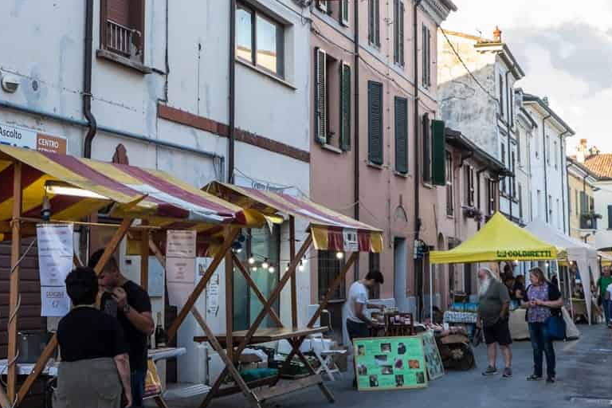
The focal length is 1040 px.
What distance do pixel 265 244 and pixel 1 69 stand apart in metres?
8.31

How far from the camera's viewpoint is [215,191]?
39.3ft

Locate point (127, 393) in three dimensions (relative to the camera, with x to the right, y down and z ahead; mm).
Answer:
(-1288, 1366, 7533)

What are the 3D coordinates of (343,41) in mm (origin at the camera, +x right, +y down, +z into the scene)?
(767, -3361, 21513)

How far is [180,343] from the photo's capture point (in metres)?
15.1

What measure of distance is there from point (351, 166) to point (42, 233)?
1439 cm

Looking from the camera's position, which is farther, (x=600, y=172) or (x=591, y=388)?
(x=600, y=172)

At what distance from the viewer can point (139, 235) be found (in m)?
11.5

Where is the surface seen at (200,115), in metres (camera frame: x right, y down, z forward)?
(-1.53, -1.27, 14.95)

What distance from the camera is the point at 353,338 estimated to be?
53.3ft

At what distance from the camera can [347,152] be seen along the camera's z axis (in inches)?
848

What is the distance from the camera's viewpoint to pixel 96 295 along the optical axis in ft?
24.3

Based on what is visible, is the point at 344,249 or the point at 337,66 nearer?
the point at 344,249

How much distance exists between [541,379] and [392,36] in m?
11.9

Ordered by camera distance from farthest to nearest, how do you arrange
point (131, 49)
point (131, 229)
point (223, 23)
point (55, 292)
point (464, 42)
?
point (464, 42)
point (223, 23)
point (131, 49)
point (131, 229)
point (55, 292)

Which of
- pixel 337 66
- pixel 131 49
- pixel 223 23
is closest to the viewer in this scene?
pixel 131 49

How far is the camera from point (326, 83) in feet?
68.3

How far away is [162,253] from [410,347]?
4.80 meters

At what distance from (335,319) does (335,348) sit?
13.5 ft

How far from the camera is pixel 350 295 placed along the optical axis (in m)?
17.5

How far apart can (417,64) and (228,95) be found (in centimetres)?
1267

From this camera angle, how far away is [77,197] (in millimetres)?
8553

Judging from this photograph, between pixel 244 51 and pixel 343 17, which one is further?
pixel 343 17
